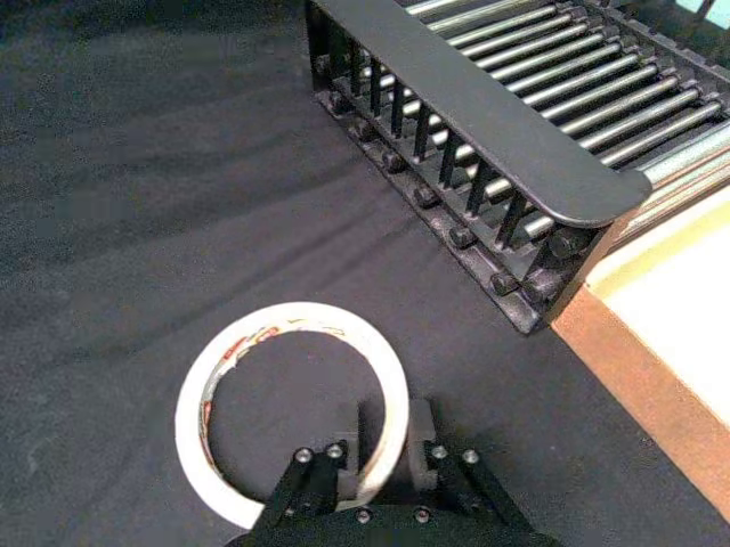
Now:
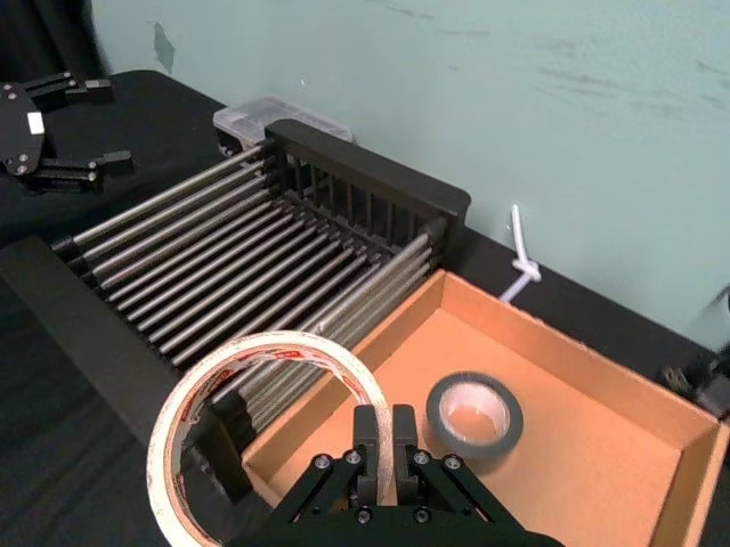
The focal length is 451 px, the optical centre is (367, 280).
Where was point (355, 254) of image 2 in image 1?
[677, 85]
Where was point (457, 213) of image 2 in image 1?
out of view
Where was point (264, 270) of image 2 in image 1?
[549, 81]
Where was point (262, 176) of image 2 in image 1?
out of view
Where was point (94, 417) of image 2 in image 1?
[347, 195]
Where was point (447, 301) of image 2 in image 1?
out of view
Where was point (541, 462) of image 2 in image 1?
out of view
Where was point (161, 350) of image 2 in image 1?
[433, 138]
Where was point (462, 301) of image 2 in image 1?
out of view
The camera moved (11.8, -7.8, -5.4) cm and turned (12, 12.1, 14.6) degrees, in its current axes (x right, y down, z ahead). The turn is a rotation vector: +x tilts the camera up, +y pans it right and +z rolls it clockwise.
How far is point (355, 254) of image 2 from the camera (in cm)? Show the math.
Match in image 1: (677, 85)
Lens distortion: small
With the camera's turn undone = (677, 85) rotated by (-12, -12.1, -14.6) degrees = (501, 154)
Parallax in x = 501 − 355 = 146 px
Pixels from centre = 501 − 367 = 134 px
Depth = (focal length × move right − pixels from centre × move ahead) / parallax = (451 × 11.8 − 134 × (-5.4)) / 146 = (5321.8 − (-723.6)) / 146 = 6045.4 / 146 = 41.4 cm
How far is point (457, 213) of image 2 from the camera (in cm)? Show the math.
Match in image 1: out of view, so can't triangulate
Depth by eye ≈ 32.1 cm
